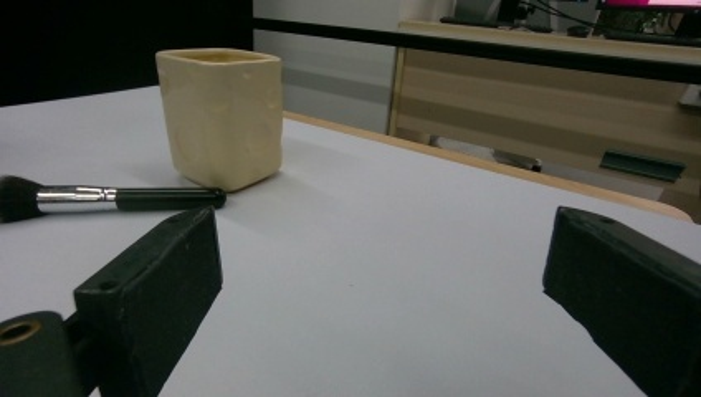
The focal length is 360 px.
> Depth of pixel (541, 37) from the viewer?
Roughly 111 cm.
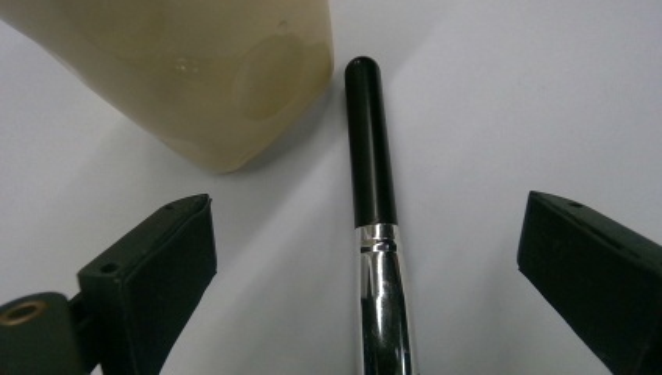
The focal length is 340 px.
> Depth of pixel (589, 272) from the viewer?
Roughly 7 cm.
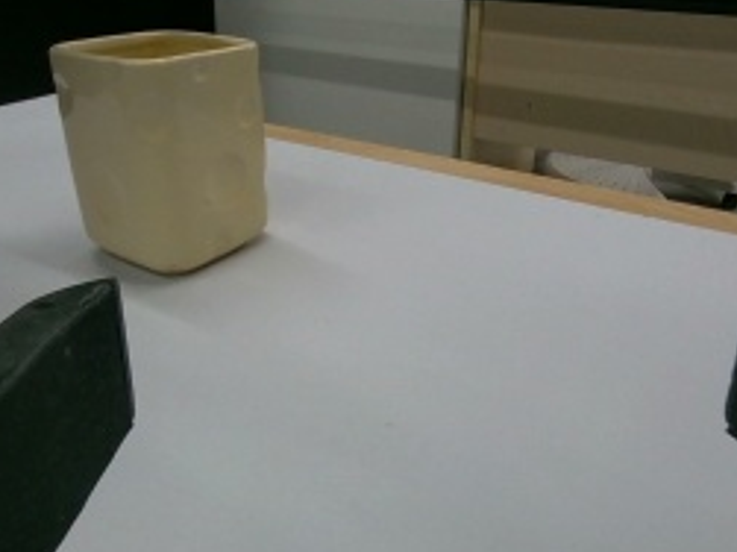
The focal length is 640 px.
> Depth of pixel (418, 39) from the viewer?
Roughly 155 cm.
